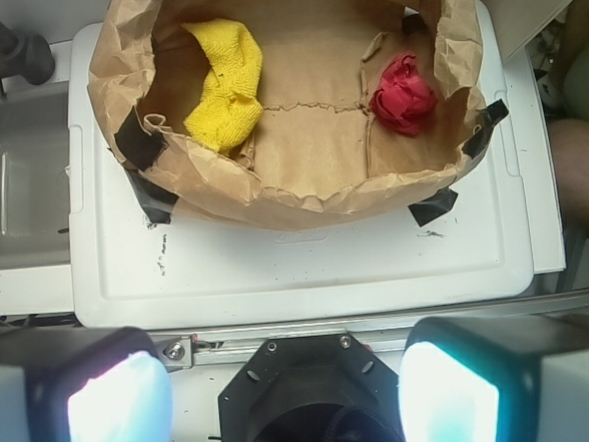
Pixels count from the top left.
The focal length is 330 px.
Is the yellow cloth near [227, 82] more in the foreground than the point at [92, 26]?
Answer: yes
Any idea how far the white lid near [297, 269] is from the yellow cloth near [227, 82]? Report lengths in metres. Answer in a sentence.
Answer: The 3D distance between the white lid near [297, 269] and the yellow cloth near [227, 82] comes to 0.162 metres.
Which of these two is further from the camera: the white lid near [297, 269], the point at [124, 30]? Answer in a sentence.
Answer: Of the white lid near [297, 269] and the point at [124, 30], the more distant from the viewpoint is the white lid near [297, 269].
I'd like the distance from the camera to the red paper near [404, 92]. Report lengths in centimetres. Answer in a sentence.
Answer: Looking through the camera, the red paper near [404, 92] is about 26.0 centimetres away.
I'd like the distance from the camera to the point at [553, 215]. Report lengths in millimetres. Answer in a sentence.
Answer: The point at [553, 215] appears at a camera distance of 305 millimetres.
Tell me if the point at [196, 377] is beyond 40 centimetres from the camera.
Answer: no
